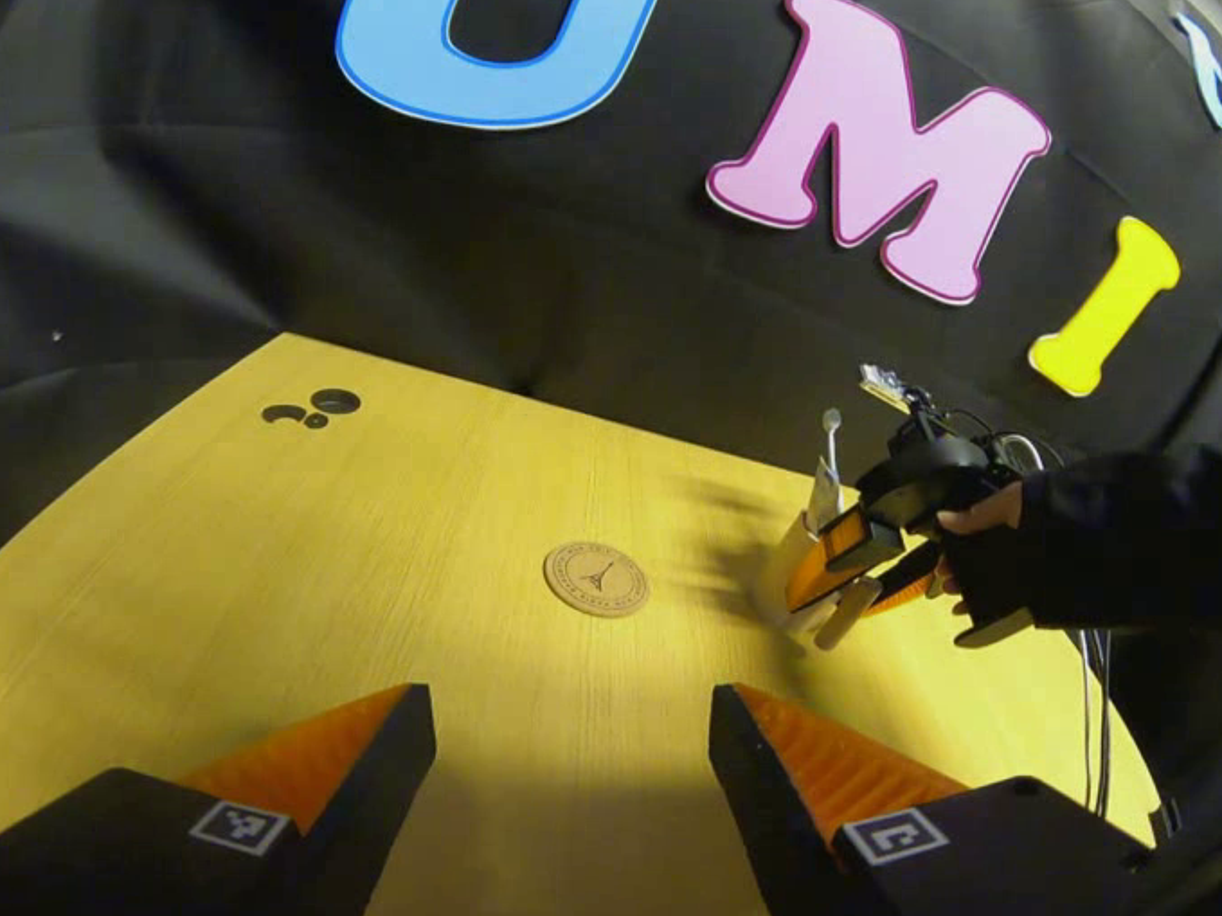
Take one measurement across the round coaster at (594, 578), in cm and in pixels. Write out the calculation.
True size ~ 9.3 cm
Edge pixels: (542, 566), (649, 591)
Size in pixels = sqrt((649 - 542)**2 + (591 - 566)**2) = 110 px
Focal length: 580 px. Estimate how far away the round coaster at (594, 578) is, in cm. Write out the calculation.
Depth = focal length * true size / size in pixels = 580 * 9.3 / 110 = 49.0 cm
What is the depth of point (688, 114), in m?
0.460
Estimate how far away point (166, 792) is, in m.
0.067
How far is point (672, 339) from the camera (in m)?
0.632
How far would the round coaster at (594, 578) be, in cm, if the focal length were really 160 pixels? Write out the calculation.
Depth = focal length * true size / size in pixels = 160 * 9.3 / 110 = 13.5 cm
